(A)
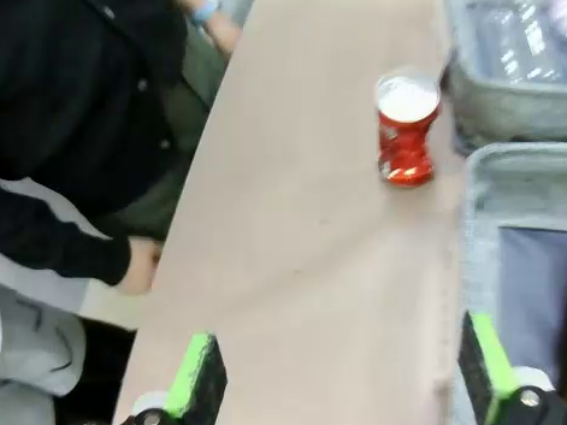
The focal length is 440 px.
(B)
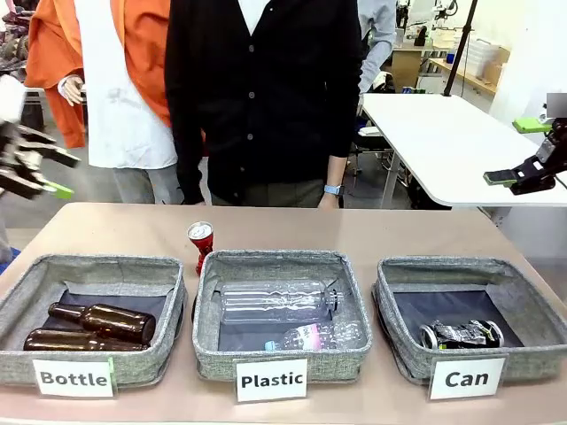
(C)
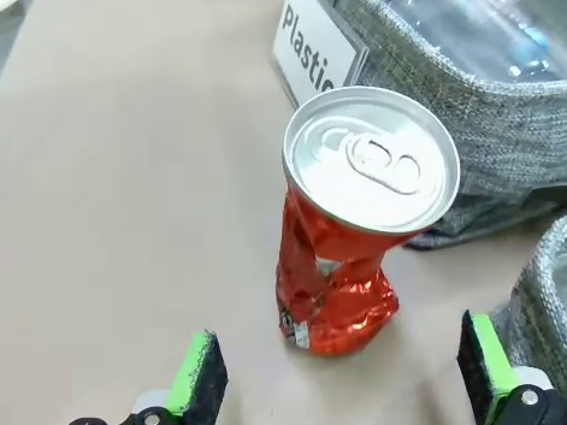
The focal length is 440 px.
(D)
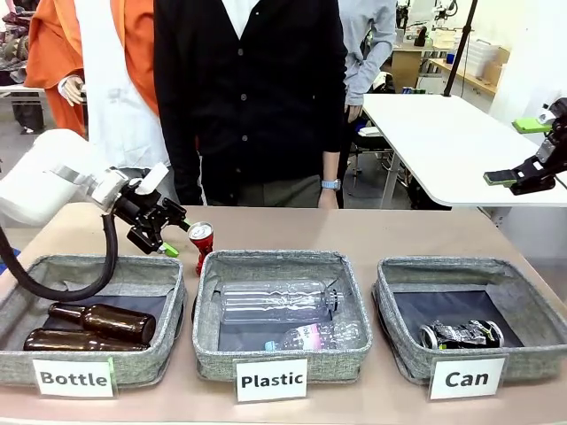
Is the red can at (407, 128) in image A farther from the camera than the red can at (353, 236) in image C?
yes
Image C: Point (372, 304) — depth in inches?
7.4 inches
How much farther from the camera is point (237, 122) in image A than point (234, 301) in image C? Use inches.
12.8 inches
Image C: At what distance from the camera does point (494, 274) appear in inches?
8.7 inches
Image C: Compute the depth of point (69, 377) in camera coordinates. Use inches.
8.3 inches
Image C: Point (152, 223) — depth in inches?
10.5 inches
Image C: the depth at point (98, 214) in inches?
10.9 inches
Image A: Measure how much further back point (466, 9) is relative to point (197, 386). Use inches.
15.2 inches
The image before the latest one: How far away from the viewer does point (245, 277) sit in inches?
9.4 inches
